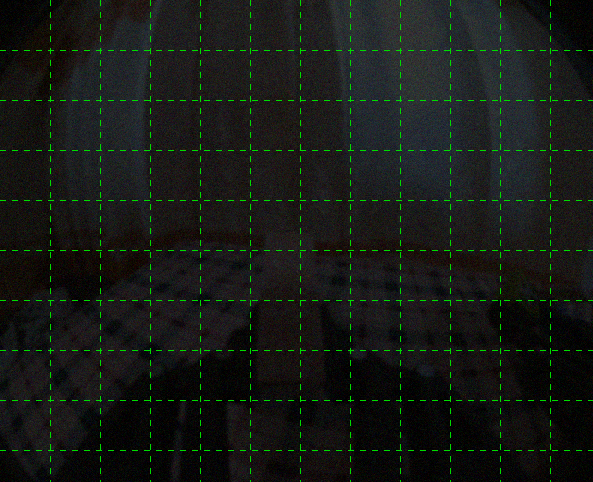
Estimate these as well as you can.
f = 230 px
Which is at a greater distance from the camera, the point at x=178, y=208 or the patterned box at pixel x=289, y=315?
The point at x=178, y=208.
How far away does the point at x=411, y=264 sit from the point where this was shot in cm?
Around 37.8 cm.
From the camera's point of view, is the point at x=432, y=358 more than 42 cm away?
Nope.
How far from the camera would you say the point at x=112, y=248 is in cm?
Around 48.5 cm.
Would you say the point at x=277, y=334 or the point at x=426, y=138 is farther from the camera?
The point at x=426, y=138.
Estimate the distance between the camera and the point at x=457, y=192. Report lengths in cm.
Around 29.6 cm.
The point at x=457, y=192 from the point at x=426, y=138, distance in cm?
Around 10.6 cm.
